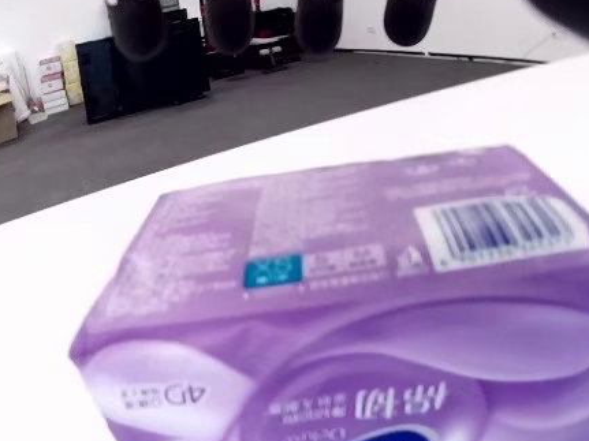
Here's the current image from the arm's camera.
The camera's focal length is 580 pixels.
- Tell me if pixel (458, 220) is beyond 0.06 m from the camera.
A) No
B) Yes
- B) Yes
- Who's farther from the camera here, pixel (212, 246) or pixel (301, 306)?
A) pixel (301, 306)
B) pixel (212, 246)
- B) pixel (212, 246)
- Pixel (540, 275) is how far from the pack near (351, 321)?
A) 0.024 m
B) 0.043 m
- B) 0.043 m
